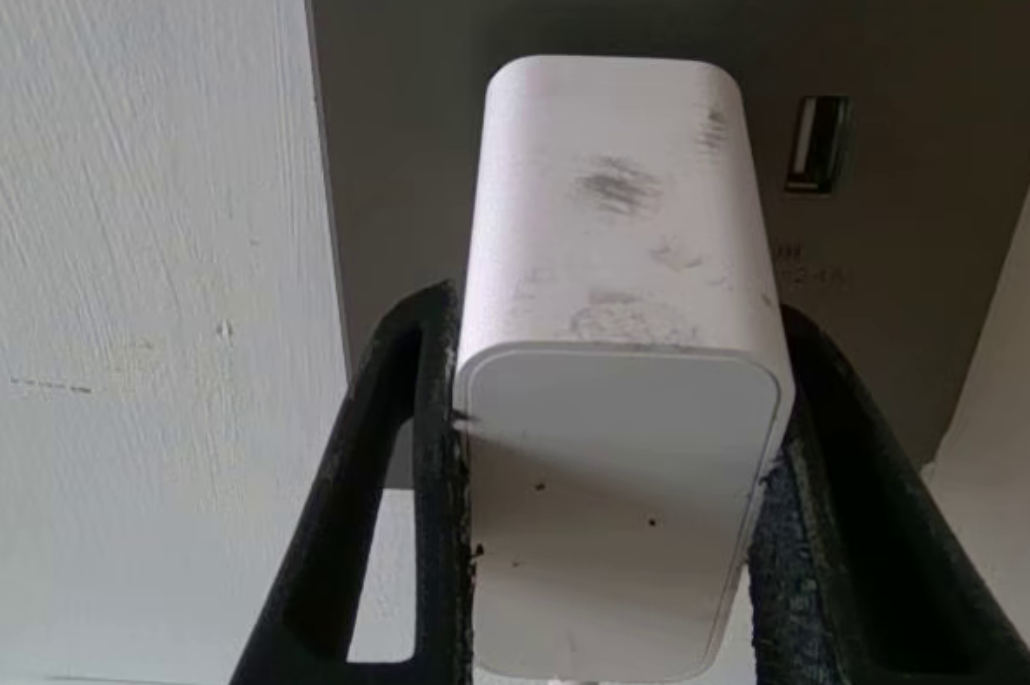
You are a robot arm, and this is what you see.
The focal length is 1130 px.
Operator: If this photo were flipped horizontally, which side of the dark grey wall socket would the white adapter appear on, left or right?
A: left
B: right
Robot: B
Operator: Once the picture is rotated 180 degrees, which would have the smaller top-origin y pixel value, the white adapter or the dark grey wall socket?
A: the white adapter
B: the dark grey wall socket
Robot: A
Operator: Suppose a calibration error shifted a marker from the white adapter to the dark grey wall socket. In which direction is the shift, right or left?
A: right
B: left
Robot: A
Operator: If objects were handed over in order from the top of the image to the bottom, which of the dark grey wall socket or the white adapter would be handed over first?
A: the white adapter
B: the dark grey wall socket
Robot: B
